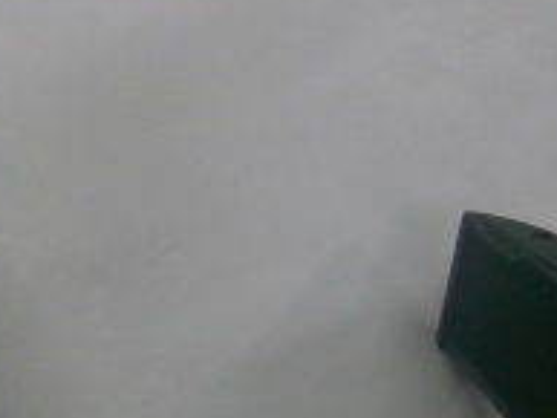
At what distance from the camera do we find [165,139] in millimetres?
118

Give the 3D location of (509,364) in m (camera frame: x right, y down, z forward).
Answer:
(0.029, 0.020, 0.086)

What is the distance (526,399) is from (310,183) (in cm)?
5.3

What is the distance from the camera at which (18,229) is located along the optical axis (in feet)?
0.339

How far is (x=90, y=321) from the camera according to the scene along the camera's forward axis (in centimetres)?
9.9

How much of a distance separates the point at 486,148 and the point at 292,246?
45mm

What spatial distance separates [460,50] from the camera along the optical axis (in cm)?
14.3

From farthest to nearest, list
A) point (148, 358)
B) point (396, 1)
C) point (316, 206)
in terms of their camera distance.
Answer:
point (396, 1) > point (316, 206) > point (148, 358)

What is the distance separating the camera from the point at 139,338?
9.9 cm

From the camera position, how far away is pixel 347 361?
0.105m

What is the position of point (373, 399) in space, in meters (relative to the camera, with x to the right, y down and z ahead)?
(0.015, 0.031, 0.103)

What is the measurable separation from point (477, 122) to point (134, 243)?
72 millimetres

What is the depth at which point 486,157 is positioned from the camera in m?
0.131

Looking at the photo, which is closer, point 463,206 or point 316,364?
point 316,364

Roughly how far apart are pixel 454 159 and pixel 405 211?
0.016 metres

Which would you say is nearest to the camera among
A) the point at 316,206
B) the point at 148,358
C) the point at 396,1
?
the point at 148,358

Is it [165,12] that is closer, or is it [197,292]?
[197,292]

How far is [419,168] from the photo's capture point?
126 millimetres

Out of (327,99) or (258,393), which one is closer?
(258,393)

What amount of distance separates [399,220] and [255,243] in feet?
0.089

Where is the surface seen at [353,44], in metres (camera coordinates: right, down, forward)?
(0.015, -0.034, 0.138)

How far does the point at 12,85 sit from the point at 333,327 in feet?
0.248

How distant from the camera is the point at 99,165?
0.369 feet
